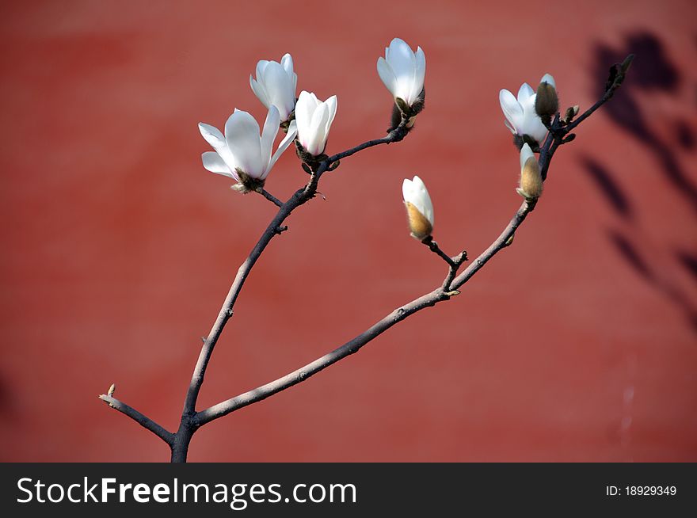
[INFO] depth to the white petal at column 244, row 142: 92.4cm
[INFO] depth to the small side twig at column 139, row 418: 95.1cm
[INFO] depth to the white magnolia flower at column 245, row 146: 92.8cm
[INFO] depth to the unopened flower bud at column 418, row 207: 87.9cm
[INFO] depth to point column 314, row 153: 93.2cm
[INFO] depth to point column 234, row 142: 92.3cm
